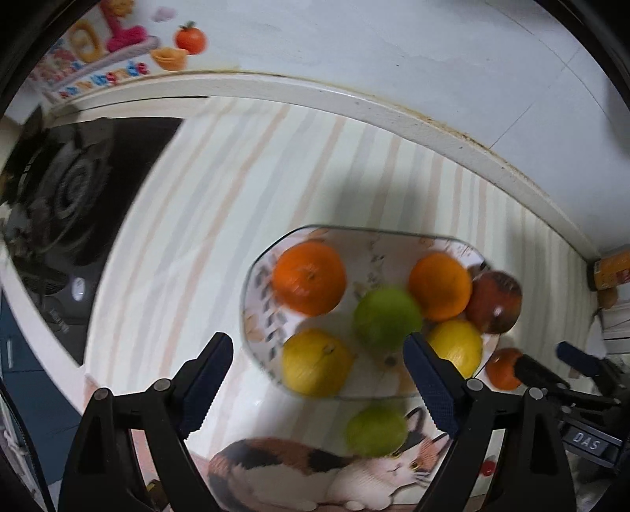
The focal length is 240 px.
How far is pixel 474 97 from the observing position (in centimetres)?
18.0

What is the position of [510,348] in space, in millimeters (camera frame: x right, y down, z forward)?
(224, 94, 202)

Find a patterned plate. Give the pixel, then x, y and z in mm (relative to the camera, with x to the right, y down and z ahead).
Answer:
[256, 311], at (-54, 40, 210)

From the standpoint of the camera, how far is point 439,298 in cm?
18.9

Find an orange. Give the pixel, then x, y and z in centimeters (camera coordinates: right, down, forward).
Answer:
(502, 368), at (20.4, 11.1, 18.9)

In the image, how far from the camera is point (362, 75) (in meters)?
0.217

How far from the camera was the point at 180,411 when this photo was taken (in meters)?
0.061

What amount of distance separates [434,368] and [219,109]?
390 millimetres

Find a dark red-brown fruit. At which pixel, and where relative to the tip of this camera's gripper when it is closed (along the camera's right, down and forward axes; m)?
(494,301), offset (0.160, -0.004, 0.042)

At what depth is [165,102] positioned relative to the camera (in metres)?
0.286

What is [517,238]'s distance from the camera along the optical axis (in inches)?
10.44

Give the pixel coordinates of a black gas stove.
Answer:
[67, 189]

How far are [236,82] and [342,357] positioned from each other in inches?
14.60

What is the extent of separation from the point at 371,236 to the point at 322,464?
0.819ft

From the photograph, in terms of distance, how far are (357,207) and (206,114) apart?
10.45 inches

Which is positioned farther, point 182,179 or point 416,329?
point 182,179

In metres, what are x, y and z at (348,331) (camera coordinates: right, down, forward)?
(0.030, 0.061, 0.223)

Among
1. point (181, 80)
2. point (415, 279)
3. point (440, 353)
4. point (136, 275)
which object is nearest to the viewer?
point (440, 353)

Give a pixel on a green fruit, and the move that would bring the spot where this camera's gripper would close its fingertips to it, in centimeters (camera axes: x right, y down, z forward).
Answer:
[388, 317], offset (5.5, 0.4, 4.8)

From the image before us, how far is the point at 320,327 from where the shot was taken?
0.731 feet

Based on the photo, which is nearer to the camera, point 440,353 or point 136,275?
point 440,353

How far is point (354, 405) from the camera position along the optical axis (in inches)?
8.47
